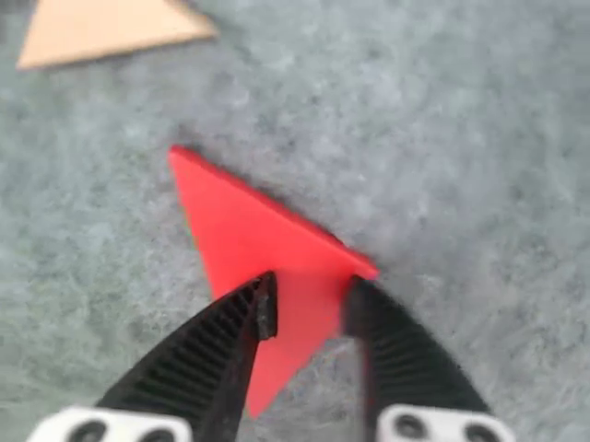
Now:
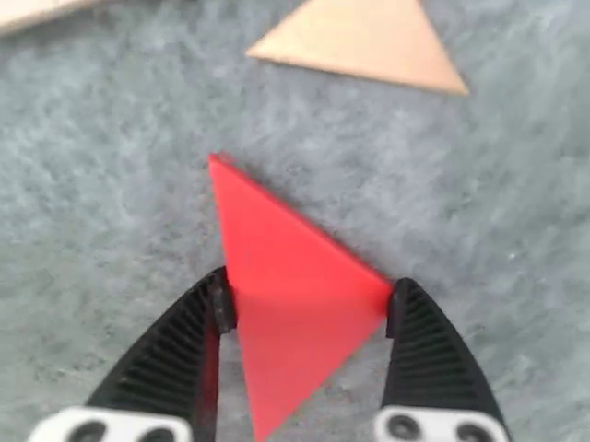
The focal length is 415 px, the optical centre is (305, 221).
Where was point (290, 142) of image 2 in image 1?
[111, 137]
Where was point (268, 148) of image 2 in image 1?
[94, 151]
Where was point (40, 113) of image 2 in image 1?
out of view
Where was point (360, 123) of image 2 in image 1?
[169, 96]
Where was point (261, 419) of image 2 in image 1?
hidden
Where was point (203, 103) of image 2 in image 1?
[13, 128]
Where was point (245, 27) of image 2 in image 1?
[15, 42]
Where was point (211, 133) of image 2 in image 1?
[34, 153]
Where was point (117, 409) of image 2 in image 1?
on the gripper
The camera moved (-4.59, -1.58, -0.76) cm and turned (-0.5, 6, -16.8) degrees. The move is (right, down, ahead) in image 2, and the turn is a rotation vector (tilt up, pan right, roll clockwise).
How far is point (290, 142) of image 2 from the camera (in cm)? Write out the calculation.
In image 1: (111, 137)
Lens distortion: small
With the camera's turn undone = (111, 137) rotated by (0.5, -6, 16.8) degrees = (91, 67)
Parallax in x = 91 - 290 = -199 px
Pixels from centre = 91 - 305 = -214 px
Depth = (focal length * move right - pixels from centre * move ahead) / parallax = (415 * (-4.59) - (-214) * (-0.76)) / (-199) = (-1904.85 - 162.64) / (-199) = -2067.49 / (-199) = 10.4 cm
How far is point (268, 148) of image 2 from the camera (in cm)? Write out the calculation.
In image 1: (94, 151)
Lens distortion: small
With the camera's turn undone = (94, 151) rotated by (0.5, -6, 16.8) degrees = (69, 75)
Parallax in x = 69 - 268 = -199 px
Pixels from centre = 69 - 305 = -236 px
Depth = (focal length * move right - pixels from centre * move ahead) / parallax = (415 * (-4.59) - (-236) * (-0.76)) / (-199) = (-1904.85 - 179.36) / (-199) = -2084.21 / (-199) = 10.5 cm
